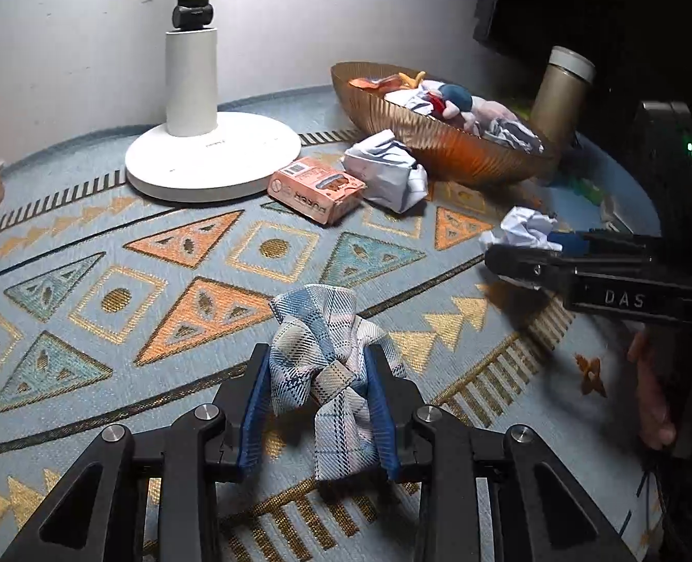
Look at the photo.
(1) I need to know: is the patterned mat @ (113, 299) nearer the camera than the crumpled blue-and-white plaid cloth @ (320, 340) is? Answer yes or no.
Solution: No
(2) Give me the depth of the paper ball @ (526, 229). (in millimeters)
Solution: 177 millimeters, roughly.
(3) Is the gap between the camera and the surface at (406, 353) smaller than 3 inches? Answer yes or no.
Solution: No
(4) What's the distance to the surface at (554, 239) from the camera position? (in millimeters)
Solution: Close to 191 millimeters.
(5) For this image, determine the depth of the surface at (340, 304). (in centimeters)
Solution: 13.4 centimeters from the camera.
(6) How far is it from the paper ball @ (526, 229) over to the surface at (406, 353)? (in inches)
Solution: roughly 4.3 inches
